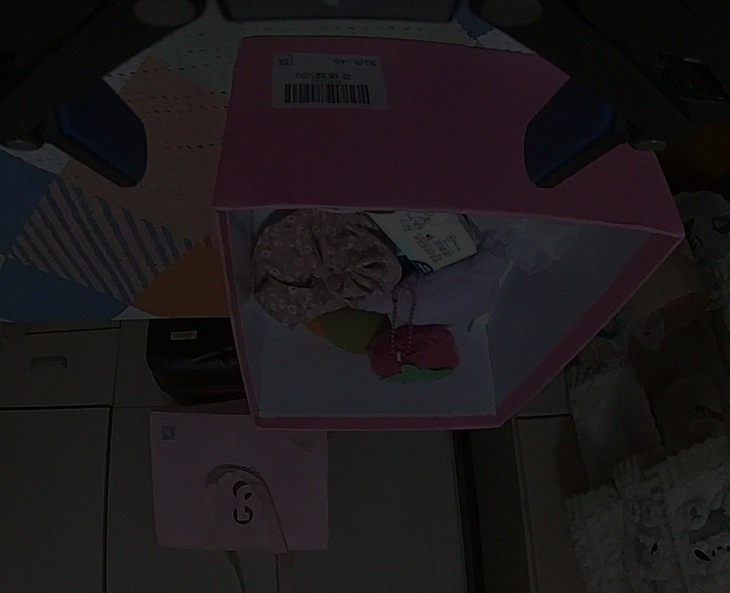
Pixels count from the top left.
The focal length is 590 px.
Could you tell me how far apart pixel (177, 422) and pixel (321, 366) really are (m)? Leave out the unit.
0.594

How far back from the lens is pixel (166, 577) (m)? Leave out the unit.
0.998

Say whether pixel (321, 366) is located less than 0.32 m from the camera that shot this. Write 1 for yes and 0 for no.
0

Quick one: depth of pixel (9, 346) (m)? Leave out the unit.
1.224

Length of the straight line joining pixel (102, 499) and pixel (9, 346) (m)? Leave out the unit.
0.458

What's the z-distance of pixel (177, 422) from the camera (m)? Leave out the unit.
0.978

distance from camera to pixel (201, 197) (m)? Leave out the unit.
0.379

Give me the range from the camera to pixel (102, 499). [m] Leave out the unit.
1.067

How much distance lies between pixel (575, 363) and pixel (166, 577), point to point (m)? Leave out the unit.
1.000

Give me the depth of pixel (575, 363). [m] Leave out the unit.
1.307

